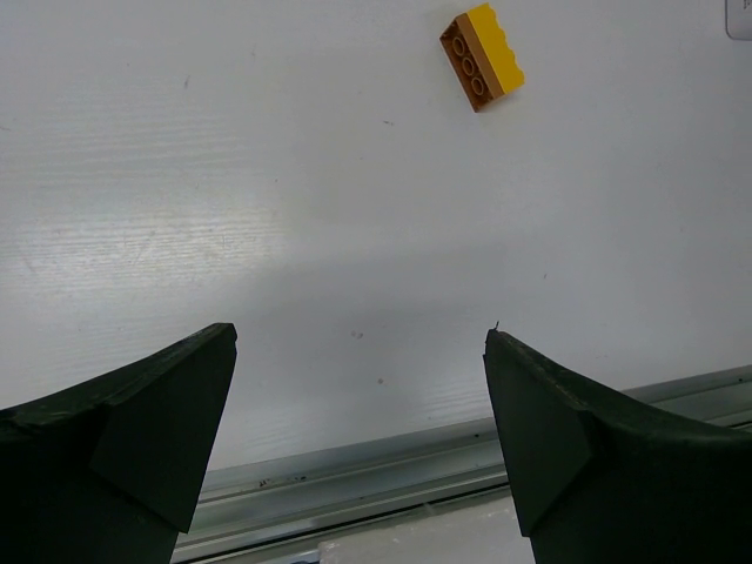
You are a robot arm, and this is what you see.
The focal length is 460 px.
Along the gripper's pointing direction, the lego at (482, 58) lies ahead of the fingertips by 10.0 inches.
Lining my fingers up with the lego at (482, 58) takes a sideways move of 3.2 inches to the right.
